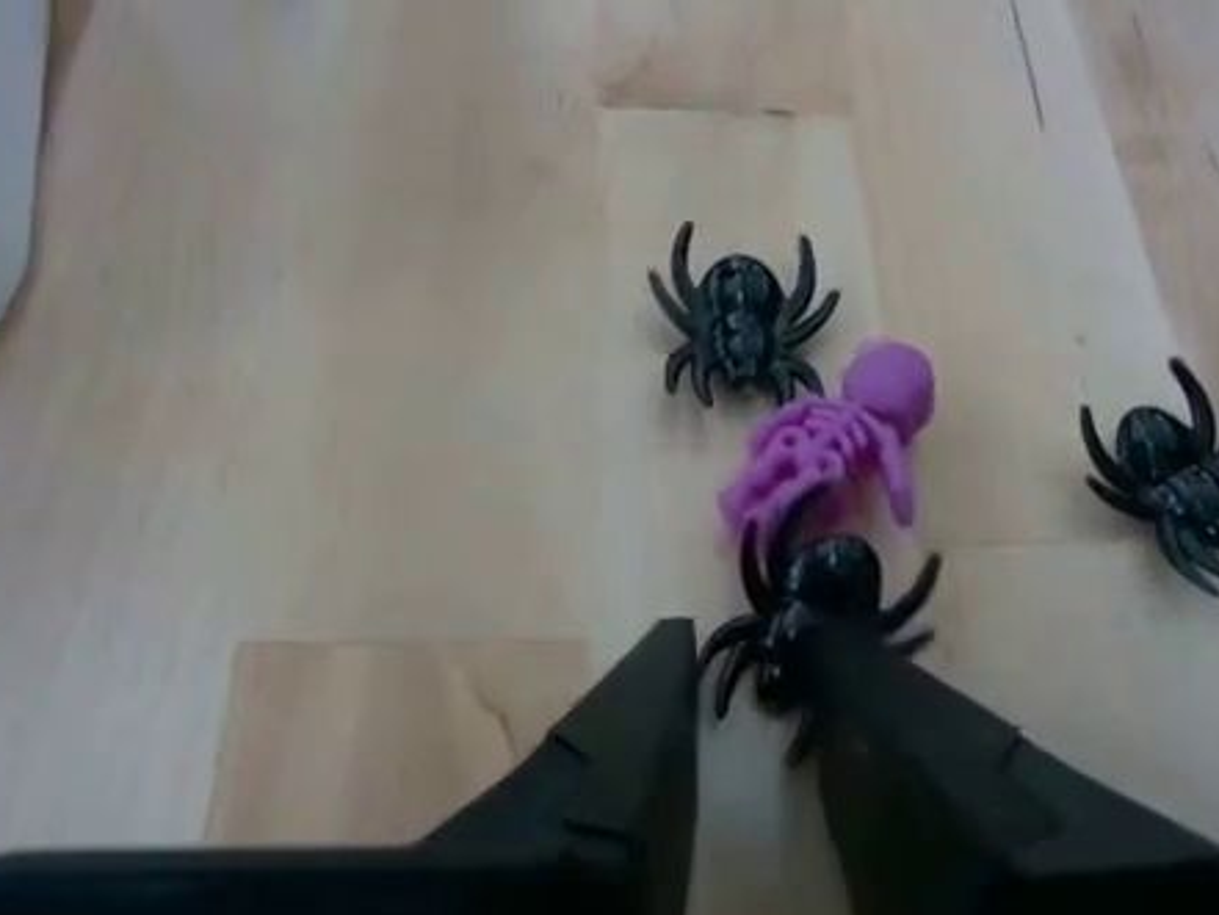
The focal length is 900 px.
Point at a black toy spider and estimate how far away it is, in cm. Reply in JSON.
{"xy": [739, 319], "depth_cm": 12.5}
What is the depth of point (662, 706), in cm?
8.0
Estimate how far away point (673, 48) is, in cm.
15.5
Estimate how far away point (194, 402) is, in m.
0.121
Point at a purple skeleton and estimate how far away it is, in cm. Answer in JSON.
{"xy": [825, 440], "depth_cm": 11.0}
